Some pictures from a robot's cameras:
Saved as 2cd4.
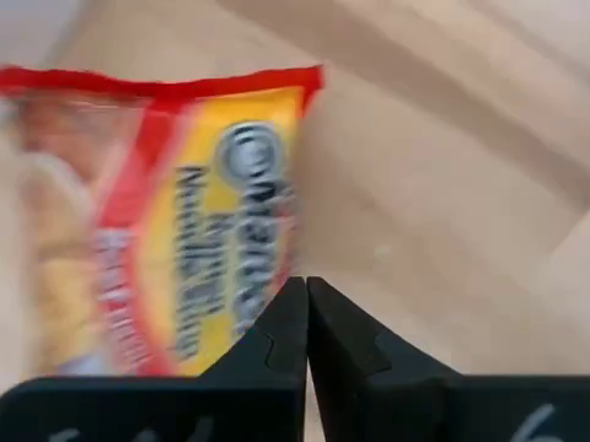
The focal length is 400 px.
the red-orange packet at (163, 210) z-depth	6 in
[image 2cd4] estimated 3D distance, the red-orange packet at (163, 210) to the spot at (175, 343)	2 in
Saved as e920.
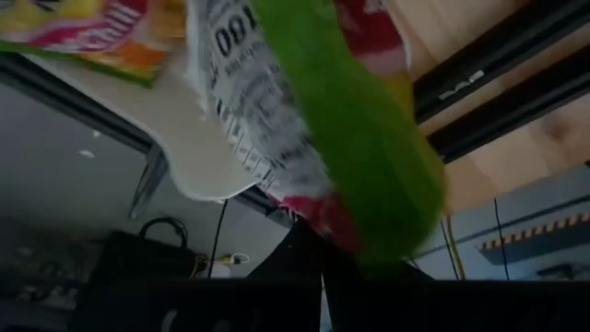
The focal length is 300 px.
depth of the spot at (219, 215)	74 in
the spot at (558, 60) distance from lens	8 in
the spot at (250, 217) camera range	74 in
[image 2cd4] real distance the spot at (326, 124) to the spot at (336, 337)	4 in
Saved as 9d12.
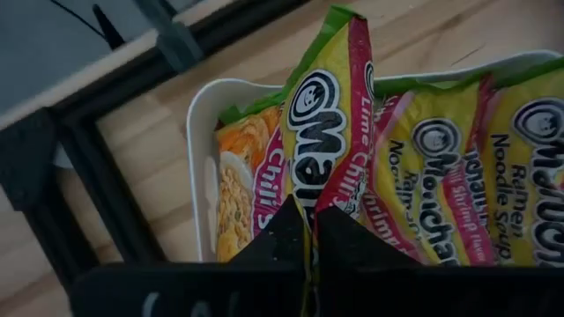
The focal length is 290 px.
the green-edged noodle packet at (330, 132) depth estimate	4 in
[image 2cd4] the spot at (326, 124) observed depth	6 in
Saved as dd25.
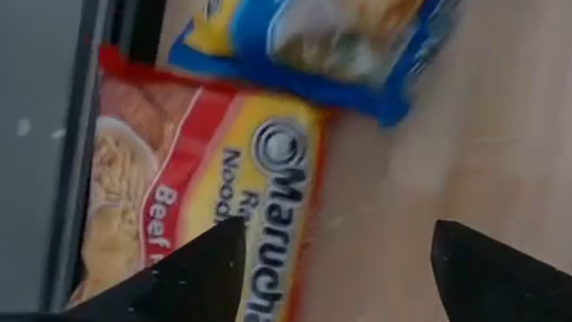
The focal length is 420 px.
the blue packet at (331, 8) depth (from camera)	6 in
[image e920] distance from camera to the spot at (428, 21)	7 in
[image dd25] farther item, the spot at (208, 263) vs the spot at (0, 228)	the spot at (0, 228)
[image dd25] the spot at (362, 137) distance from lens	7 in
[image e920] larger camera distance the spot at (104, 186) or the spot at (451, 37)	the spot at (104, 186)
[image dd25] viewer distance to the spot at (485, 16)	6 in
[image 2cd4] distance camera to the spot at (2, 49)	7 in
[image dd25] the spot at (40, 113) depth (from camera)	57 in
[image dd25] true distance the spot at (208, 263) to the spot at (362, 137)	5 in
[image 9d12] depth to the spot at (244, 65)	9 in
